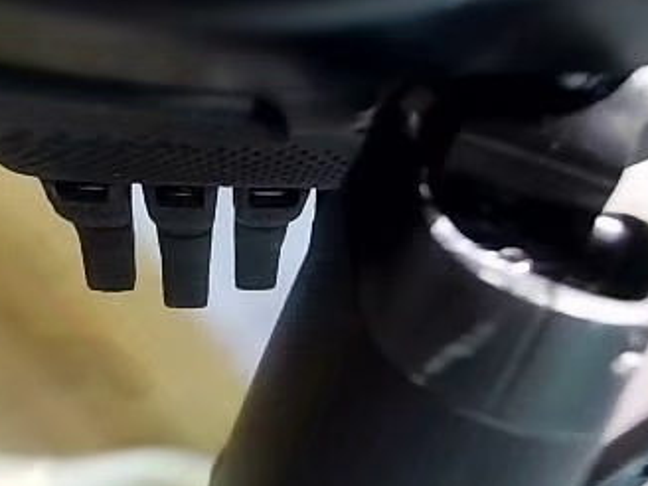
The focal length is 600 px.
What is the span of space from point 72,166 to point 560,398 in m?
0.06

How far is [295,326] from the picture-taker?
6.3 centimetres

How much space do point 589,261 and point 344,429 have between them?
0.03 metres

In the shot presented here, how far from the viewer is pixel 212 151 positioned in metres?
0.07

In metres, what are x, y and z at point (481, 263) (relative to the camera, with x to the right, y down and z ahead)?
(0.012, 0.002, 0.050)

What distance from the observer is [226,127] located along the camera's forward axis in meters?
0.07

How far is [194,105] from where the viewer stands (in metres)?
0.06

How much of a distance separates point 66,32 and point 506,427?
5.1 cm

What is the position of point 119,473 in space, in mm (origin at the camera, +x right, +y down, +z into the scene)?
(-86, 98, 238)

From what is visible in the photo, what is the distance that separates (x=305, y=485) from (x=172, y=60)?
43 mm

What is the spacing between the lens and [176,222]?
146 mm

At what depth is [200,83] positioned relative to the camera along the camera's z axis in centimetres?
5.8

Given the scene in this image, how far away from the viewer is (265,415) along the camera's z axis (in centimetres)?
6.5

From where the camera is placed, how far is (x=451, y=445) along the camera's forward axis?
0.175ft

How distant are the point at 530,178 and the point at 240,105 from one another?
2.9cm

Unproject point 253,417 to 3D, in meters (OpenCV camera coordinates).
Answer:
(-0.008, 0.021, 0.068)

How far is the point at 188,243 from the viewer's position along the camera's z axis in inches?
6.38
